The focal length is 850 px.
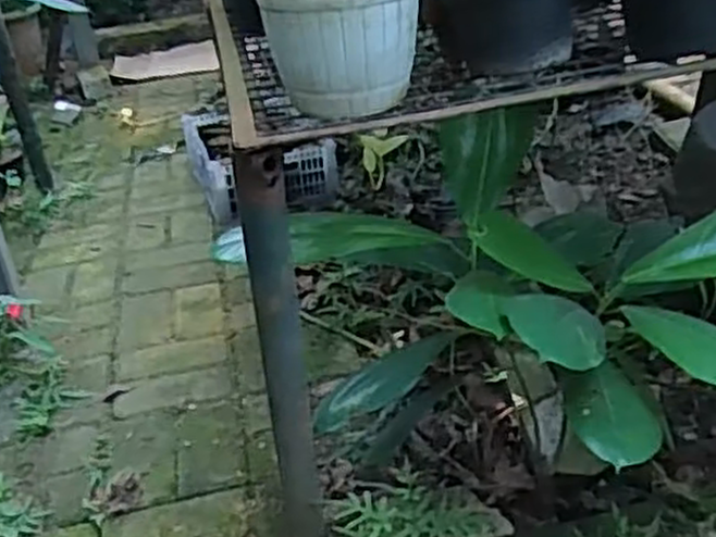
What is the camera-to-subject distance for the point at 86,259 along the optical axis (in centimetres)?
190.1

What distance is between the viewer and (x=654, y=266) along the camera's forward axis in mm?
1016

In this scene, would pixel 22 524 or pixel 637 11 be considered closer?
pixel 637 11

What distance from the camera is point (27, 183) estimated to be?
2.13 m

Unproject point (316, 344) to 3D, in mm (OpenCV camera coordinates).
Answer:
(-73, 131, 1485)

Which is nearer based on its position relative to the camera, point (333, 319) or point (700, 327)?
point (700, 327)

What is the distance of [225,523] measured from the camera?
1.18m

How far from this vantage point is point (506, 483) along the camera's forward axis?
1.21 m

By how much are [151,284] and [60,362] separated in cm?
29.9

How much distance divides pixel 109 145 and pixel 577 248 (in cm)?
174.6

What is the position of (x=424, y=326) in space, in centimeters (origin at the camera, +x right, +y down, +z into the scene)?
(11.8, 10.2, 150.4)

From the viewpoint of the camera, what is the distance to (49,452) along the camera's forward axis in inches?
52.47

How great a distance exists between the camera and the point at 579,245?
115.2cm

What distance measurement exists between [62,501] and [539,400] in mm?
696

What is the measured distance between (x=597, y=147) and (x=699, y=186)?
0.87 m

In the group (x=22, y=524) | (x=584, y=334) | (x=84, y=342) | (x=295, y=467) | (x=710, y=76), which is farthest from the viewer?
(x=710, y=76)

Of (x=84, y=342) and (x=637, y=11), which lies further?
(x=84, y=342)

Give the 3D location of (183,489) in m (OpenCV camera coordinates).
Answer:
(-0.251, 0.318, 1.235)

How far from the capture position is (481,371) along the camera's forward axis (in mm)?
1386

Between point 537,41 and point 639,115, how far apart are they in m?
1.53

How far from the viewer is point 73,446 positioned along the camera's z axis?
134.3 cm

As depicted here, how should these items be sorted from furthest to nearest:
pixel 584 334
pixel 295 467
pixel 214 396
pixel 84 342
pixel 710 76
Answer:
pixel 710 76, pixel 84 342, pixel 214 396, pixel 295 467, pixel 584 334

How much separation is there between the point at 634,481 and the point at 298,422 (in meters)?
0.48
